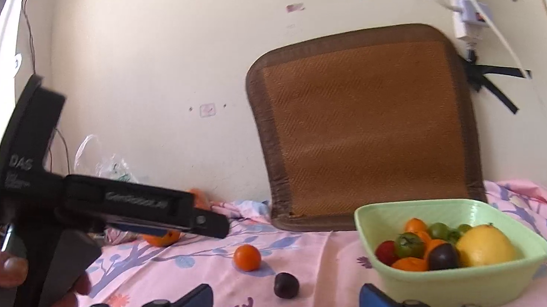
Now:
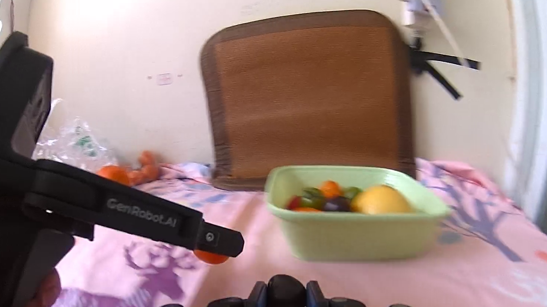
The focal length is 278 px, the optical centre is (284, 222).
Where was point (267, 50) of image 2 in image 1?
[320, 73]
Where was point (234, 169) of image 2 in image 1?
[295, 206]
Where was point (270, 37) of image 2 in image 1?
[322, 58]
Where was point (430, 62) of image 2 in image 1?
[487, 75]
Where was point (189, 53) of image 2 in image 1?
[232, 82]
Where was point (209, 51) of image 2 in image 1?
[256, 76]
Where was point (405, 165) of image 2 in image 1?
[474, 189]
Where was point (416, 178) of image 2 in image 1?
[486, 202]
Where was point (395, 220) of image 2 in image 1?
[509, 267]
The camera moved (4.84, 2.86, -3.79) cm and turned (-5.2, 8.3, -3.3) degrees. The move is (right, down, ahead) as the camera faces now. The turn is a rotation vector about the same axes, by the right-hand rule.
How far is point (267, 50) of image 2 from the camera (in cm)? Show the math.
In image 1: (320, 73)
Lens distortion: too large to triangulate
Estimated depth ≈ 43.5 cm
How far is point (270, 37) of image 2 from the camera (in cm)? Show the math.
In image 1: (322, 58)
Lens distortion: too large to triangulate
Estimated depth ≈ 42.2 cm
